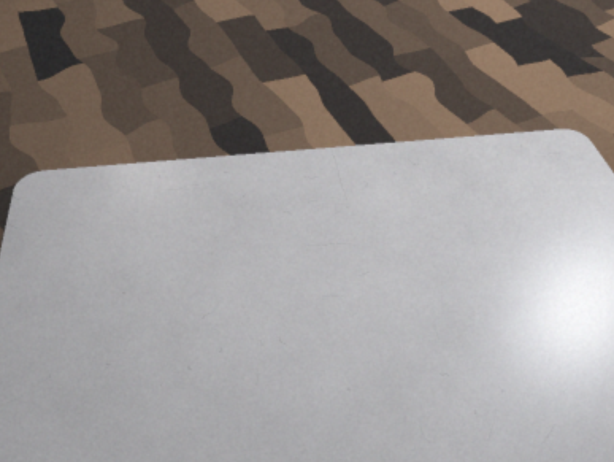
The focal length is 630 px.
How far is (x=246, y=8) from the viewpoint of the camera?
582 mm

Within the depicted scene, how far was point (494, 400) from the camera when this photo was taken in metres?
0.32

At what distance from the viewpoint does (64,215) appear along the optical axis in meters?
0.40

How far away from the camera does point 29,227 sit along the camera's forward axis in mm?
395

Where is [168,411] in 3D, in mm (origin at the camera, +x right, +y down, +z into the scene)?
(-67, 88, 318)

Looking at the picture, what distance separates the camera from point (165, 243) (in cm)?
38.9

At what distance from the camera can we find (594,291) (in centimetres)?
37.2

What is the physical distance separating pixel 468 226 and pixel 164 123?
231 mm

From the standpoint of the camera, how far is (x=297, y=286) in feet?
1.21

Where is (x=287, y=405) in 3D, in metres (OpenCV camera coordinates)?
(-0.009, 0.087, 0.321)

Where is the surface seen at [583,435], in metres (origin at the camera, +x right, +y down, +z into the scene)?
(0.138, 0.102, 0.312)

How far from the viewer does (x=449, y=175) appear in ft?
1.43

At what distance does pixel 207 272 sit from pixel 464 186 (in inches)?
7.23

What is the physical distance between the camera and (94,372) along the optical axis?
1.088 ft
